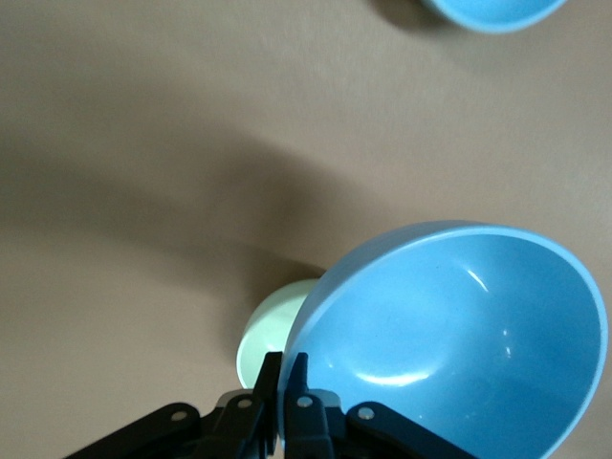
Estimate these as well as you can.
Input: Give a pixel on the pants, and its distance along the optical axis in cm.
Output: I can't tell, because I don't see any pants.
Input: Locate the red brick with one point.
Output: I can't spot any red brick.
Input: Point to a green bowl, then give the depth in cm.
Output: (273, 330), 29.5 cm
